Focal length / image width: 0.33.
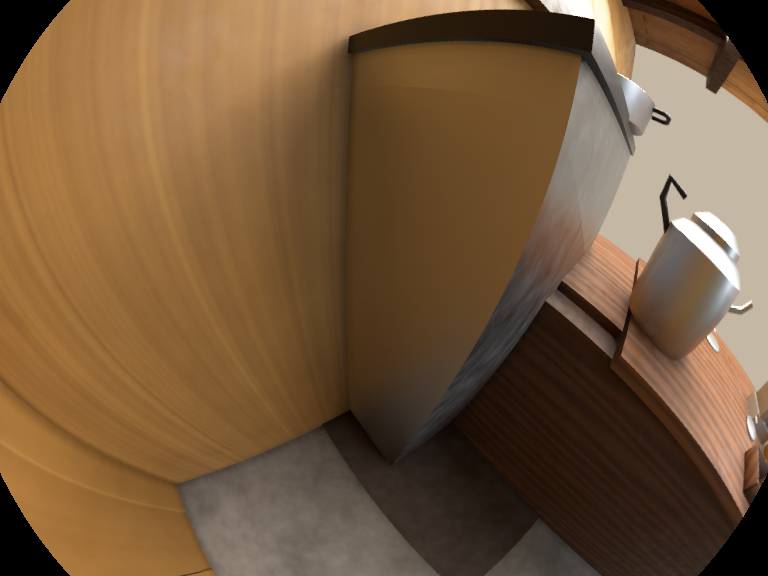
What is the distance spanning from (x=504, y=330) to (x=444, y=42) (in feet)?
1.283

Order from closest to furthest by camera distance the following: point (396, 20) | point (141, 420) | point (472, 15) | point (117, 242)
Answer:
point (472, 15) < point (117, 242) < point (396, 20) < point (141, 420)

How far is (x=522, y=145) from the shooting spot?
6.44 inches

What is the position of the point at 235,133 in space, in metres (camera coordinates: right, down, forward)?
(-0.199, -0.207, 0.260)

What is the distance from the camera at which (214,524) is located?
22.04 inches

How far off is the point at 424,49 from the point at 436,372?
0.434 meters

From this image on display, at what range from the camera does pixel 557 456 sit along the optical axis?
56.8cm

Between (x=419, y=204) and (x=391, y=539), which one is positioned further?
(x=391, y=539)

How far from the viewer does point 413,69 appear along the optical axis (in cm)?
21.0

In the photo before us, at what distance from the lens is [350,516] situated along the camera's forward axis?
72.0 centimetres

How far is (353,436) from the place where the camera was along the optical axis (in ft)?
3.221

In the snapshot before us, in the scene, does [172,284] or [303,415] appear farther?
[303,415]

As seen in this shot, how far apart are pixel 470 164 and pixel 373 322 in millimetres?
371

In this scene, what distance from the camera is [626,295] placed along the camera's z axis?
1.737 ft

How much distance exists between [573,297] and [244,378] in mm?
848

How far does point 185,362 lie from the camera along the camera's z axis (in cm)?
41.2

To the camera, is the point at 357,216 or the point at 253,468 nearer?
the point at 357,216

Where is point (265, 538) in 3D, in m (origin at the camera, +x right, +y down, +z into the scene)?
(-0.463, 0.980, 0.581)

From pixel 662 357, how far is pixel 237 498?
150.6 centimetres

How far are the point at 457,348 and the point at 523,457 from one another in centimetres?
78.2

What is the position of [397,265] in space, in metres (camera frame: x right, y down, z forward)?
(0.020, -0.033, 0.376)

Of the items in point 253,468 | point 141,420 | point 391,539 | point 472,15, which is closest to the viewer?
point 472,15

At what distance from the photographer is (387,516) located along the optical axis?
2.375 ft
